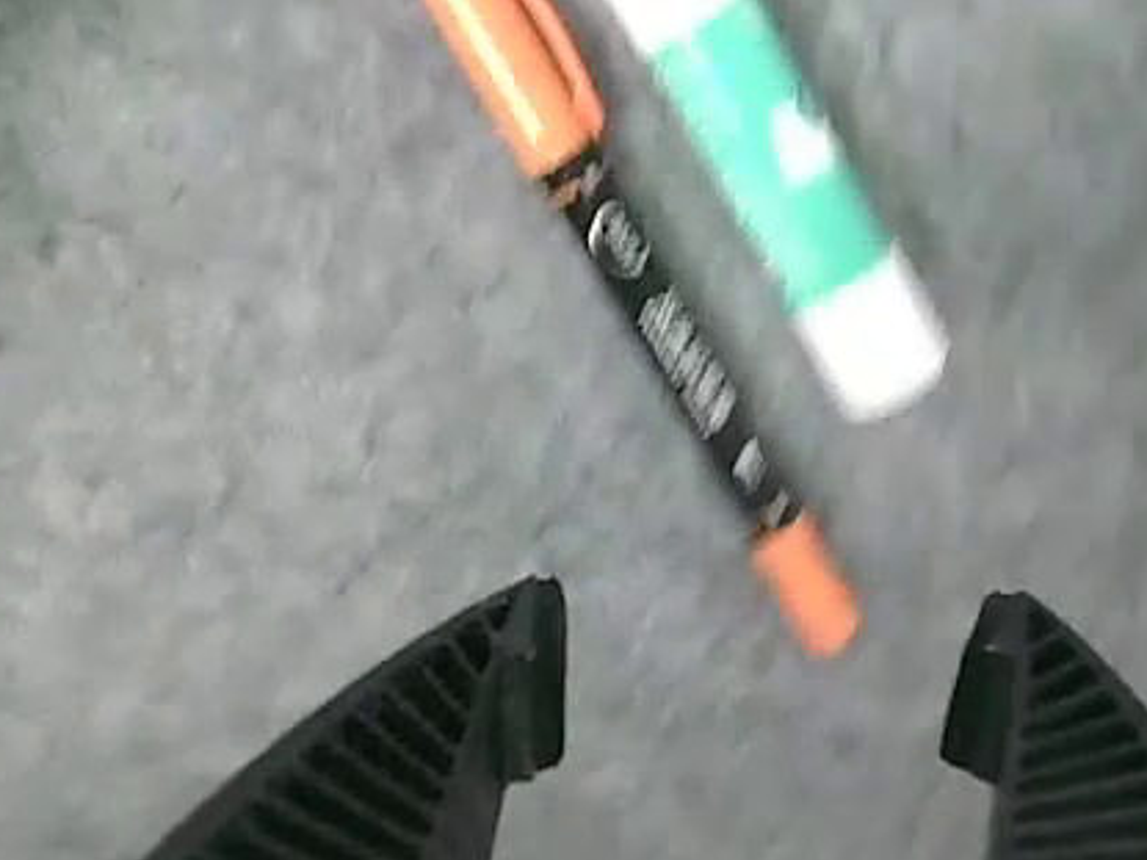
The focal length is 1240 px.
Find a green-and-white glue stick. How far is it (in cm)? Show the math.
Position in the image: (769, 170)
Edge pixels: (724, 202), (835, 140)
Size in the image = √((835 - 724)² + (202 - 140)²) = 127 px
True size ≈ 2.1 cm
Distance from the camera = focal length · true size / size in the image = 1240 · 2.1 / 127 = 20.5 cm
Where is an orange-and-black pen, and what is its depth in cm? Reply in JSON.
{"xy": [634, 294], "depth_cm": 21.6}
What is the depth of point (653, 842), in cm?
24.3
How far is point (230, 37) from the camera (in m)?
0.206
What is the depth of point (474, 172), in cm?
21.3
